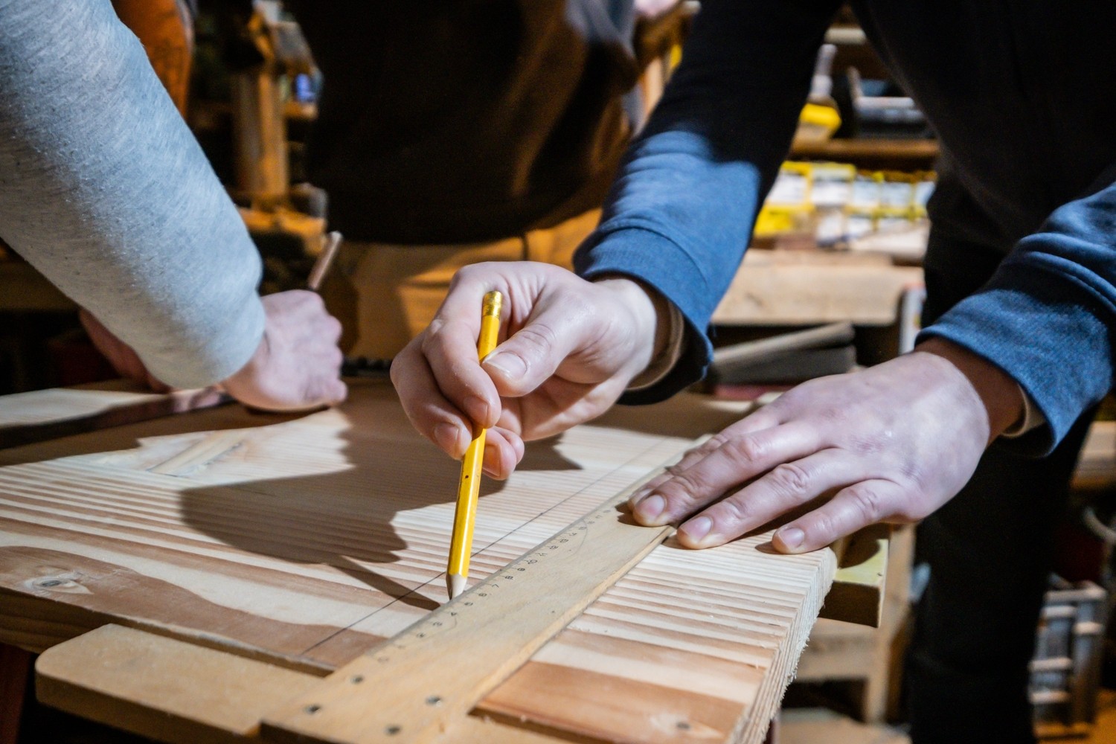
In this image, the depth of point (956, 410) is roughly 54.9 cm.
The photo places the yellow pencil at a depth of 51.4 cm.
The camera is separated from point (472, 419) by 51.9 cm.
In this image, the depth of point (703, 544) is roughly 51.9 cm.
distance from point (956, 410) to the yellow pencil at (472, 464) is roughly 24.9 cm
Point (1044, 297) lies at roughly 54.0 cm from the camera.
